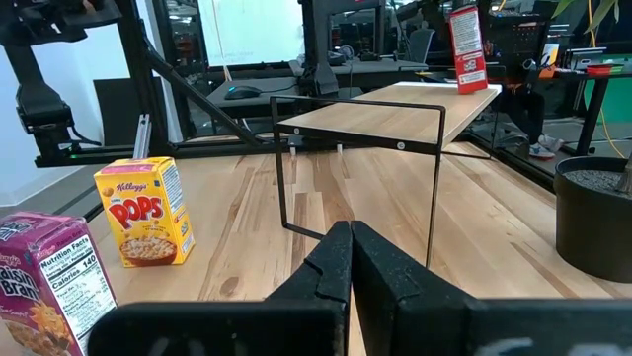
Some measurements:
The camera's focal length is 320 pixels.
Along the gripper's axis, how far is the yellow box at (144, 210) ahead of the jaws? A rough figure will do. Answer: around 0.22m
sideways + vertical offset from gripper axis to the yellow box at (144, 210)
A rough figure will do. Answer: left 0.21m, then down 0.10m
